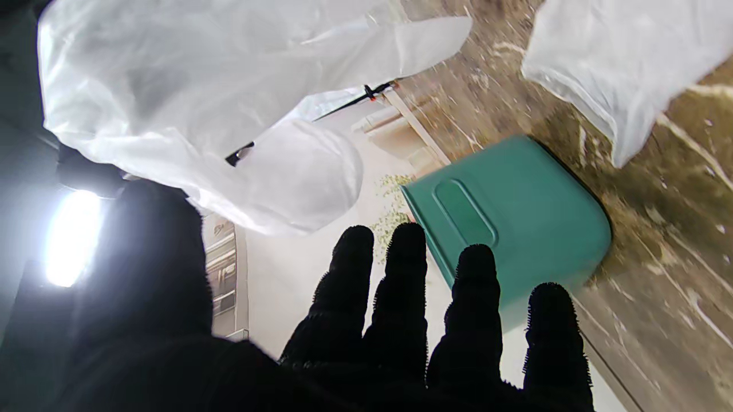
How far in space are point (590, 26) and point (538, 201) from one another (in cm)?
13.7

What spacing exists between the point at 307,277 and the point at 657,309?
0.690 meters

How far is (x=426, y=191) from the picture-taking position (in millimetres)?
310

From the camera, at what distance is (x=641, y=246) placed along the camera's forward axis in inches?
9.83

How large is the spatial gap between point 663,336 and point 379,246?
1.839 ft

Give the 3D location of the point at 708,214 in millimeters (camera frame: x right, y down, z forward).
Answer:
(198, 2, 180)

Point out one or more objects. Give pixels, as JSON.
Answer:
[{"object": "lifted film", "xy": [189, 109]}]

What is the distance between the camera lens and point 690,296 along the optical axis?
22.4 cm

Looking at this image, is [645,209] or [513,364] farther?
[513,364]

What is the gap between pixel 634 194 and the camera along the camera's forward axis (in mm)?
228

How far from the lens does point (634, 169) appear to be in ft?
0.711

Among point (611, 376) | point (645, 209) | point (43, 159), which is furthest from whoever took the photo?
point (43, 159)

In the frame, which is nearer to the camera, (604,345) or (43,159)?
(604,345)

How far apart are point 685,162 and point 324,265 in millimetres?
724

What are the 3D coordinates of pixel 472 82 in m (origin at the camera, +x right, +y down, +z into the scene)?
(0.127, -0.161, 0.391)

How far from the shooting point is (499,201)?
11.16 inches

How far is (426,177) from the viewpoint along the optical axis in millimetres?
323

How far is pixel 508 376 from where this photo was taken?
542 mm
